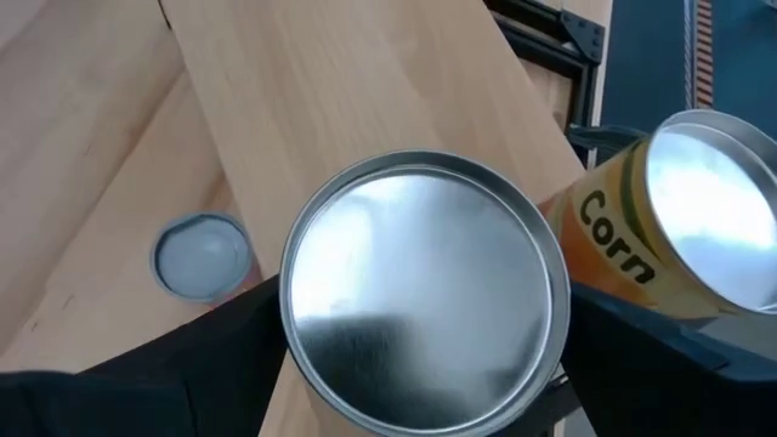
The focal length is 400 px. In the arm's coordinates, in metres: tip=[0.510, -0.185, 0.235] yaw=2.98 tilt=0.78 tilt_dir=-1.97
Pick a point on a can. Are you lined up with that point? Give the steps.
Can: pixel (425, 281)
Where the gripper would land if lowered straight down: (422, 288)
Offset right in the picture ~ -0.004 m
Offset up in the picture ~ -0.002 m
Picture right, in the arm's axes = (cos(yaw), sin(yaw)) = (cos(2.98), sin(2.98)) = (-0.987, 0.161)
Picture up, in the arm's axes = (-sin(yaw), cos(yaw)) = (-0.161, -0.987)
Move = offset right * picture right + offset up * picture up = -0.004 * (-0.987, 0.161) + (-0.002) * (-0.161, -0.987) = (0.004, 0.001) m
New position = tip + move = (0.510, -0.185) + (0.004, 0.001) = (0.514, -0.184) m
Length of the move = sqrt(0.004**2 + 0.001**2) = 0.004 m
Lined up (within 0.02 m)? 0.004 < 0.02, so yes
